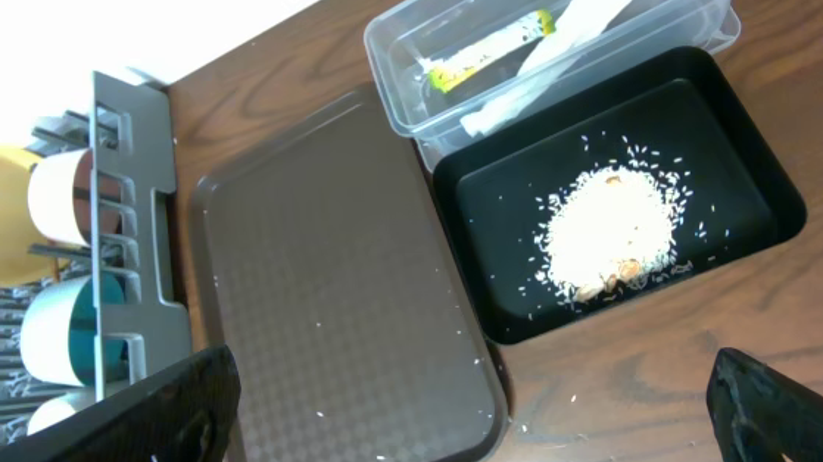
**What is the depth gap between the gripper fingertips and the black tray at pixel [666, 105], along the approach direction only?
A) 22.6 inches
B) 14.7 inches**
B)

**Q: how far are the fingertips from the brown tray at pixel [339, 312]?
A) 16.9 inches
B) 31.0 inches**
A)

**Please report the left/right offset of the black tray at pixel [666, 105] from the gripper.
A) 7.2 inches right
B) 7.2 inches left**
A)

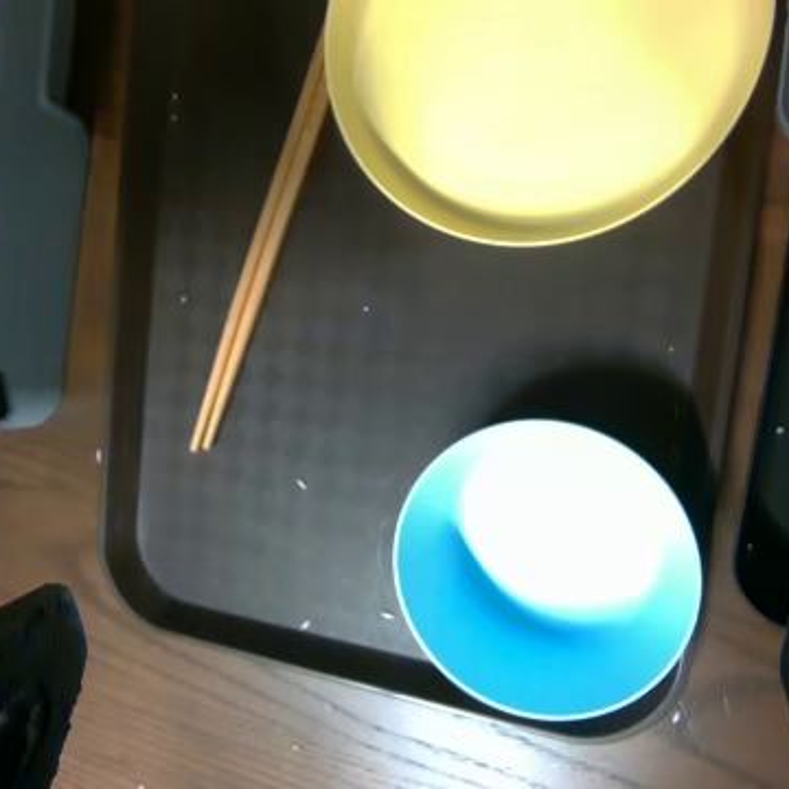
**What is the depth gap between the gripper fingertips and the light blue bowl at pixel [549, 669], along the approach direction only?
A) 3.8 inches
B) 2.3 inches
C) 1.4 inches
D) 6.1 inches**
D)

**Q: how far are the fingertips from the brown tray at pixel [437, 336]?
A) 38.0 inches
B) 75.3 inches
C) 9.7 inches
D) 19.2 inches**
C)

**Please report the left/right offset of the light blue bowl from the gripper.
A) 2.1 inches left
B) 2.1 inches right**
B)

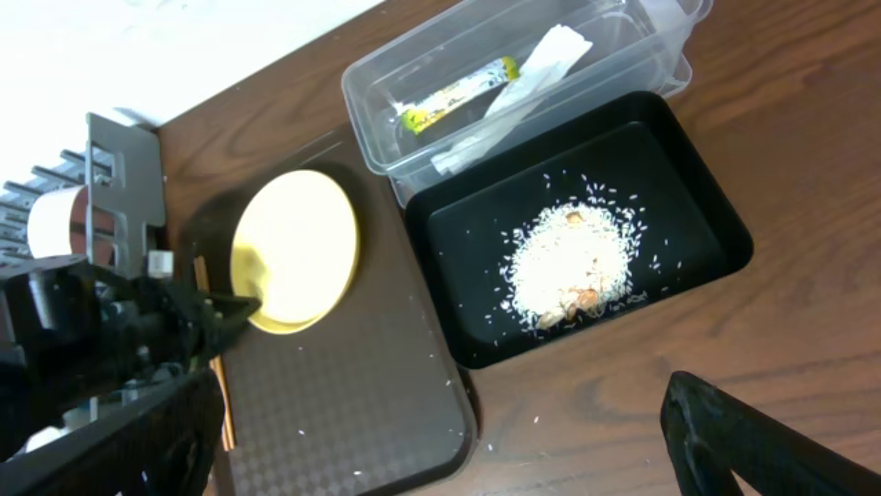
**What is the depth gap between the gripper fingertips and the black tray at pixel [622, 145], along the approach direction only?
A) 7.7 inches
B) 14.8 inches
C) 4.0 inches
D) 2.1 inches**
B)

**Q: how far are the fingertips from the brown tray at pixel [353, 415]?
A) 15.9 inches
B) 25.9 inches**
A)

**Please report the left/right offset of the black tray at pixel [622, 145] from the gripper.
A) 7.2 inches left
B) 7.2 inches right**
B)

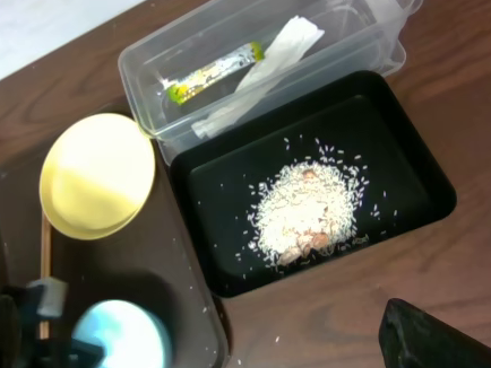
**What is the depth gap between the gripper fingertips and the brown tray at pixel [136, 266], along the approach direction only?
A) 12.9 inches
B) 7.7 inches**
A)

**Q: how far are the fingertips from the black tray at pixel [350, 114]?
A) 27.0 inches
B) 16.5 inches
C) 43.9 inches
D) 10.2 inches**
B)

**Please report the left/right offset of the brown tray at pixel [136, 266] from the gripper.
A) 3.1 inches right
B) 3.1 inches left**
B)

